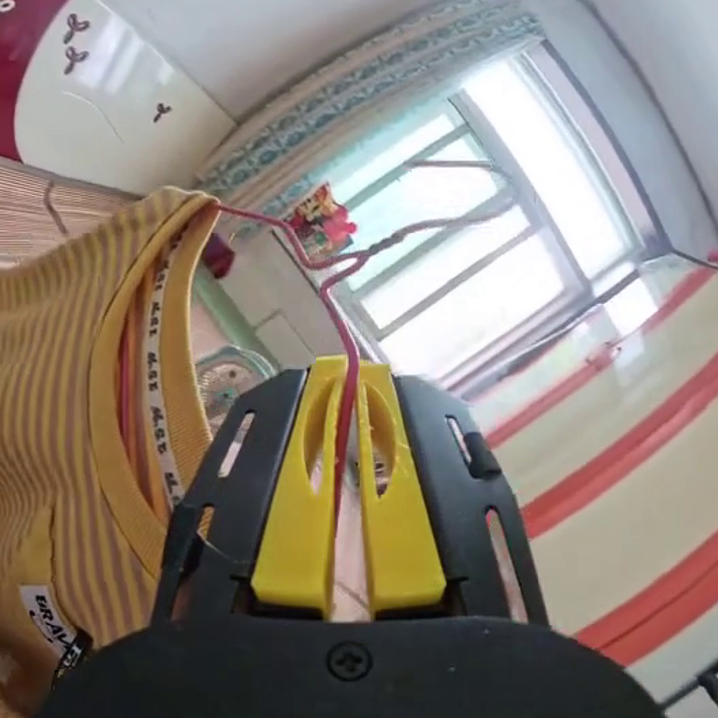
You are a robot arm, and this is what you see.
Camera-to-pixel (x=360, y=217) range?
2.59 m
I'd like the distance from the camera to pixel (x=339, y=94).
2.07 m
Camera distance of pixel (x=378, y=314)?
2.74 m
